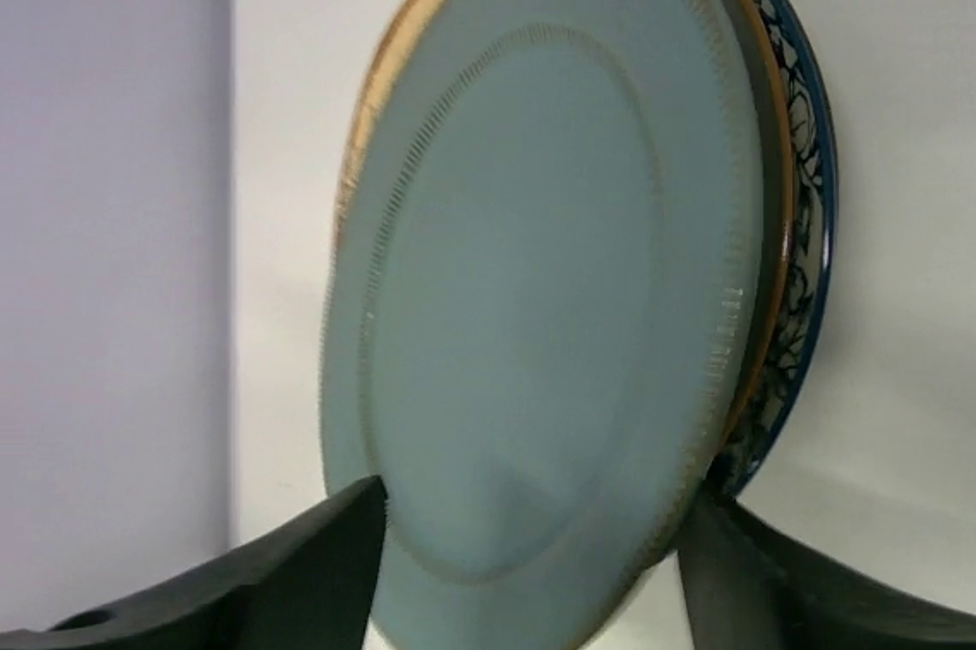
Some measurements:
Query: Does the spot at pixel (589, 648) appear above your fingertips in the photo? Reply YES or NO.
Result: NO
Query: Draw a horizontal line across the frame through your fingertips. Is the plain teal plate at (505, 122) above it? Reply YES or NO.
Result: YES
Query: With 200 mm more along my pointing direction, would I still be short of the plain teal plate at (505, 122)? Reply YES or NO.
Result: NO
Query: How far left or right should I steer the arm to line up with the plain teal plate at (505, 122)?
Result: 10 mm left
